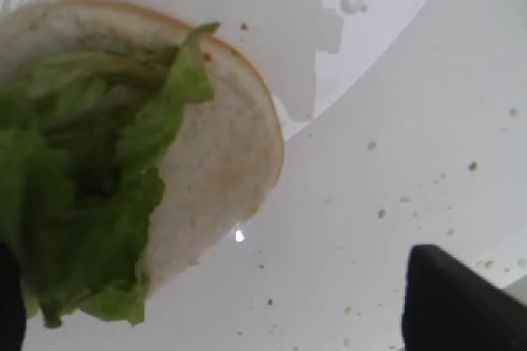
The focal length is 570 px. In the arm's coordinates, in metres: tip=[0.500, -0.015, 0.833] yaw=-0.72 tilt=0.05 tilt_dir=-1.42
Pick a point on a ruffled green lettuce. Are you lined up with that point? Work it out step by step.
Ruffled green lettuce: at (35, 183)
Spot straight below the gripper: (206, 186)
Offset right in the image ≈ -0.035 m
Offset up in the image ≈ 0.024 m
Image right, in the arm's axes = (cos(yaw), sin(yaw)) = (cos(-0.72), sin(-0.72)) = (0.752, -0.659)
Image up, in the arm's axes = (-sin(yaw), cos(yaw)) = (0.659, 0.752)
Move = offset right × image right + offset up × image up = -0.035 × (0.752, -0.659) + 0.024 × (0.659, 0.752) = (-0.011, 0.041) m
Goal = tip + move = (0.500, -0.015) + (-0.011, 0.041) = (0.489, 0.026) m
Length of the move = √((-0.011)² + 0.041²) = 0.042 m
Lined up (within 0.02 m)? 0.042 ≥ 0.02, so no
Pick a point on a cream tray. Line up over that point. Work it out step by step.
Cream tray: at (399, 101)
Spot straight below the gripper: (206, 186)
Offset right in the image ≈ 0.056 m
Offset up in the image ≈ 0.020 m
Image right, in the arm's axes = (cos(yaw), sin(yaw)) = (cos(-0.72), sin(-0.72)) = (0.752, -0.659)
Image up, in the arm's axes = (-sin(yaw), cos(yaw)) = (0.659, 0.752)
Move = offset right × image right + offset up × image up = 0.056 × (0.752, -0.659) + 0.020 × (0.659, 0.752) = (0.055, -0.022) m
Goal = tip + move = (0.500, -0.015) + (0.055, -0.022) = (0.555, -0.037) m
Length of the move = √(0.055² + (-0.022)²) = 0.059 m
Already lined up (within 0.02 m)? 0.059 ≥ 0.02, so no
